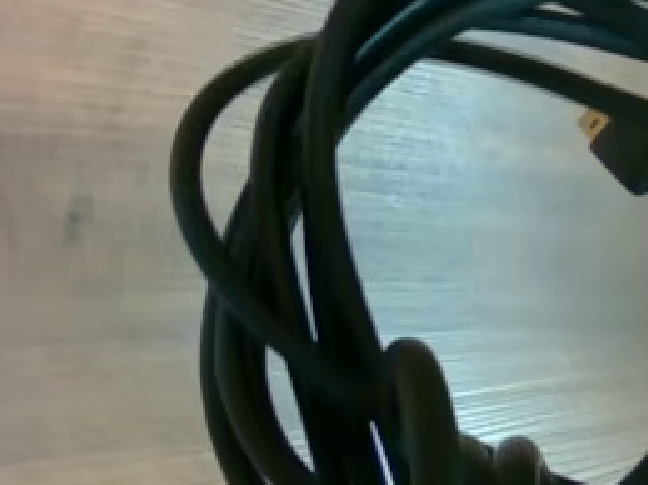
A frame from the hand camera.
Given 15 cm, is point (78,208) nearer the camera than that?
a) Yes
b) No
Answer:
b
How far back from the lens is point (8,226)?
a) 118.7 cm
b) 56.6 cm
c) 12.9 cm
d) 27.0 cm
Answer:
d
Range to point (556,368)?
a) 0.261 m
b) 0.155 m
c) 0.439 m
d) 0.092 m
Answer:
c
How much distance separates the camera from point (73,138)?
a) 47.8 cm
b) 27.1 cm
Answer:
b
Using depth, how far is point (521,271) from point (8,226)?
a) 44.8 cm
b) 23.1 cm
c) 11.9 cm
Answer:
b
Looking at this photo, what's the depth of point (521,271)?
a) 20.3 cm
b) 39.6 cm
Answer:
b
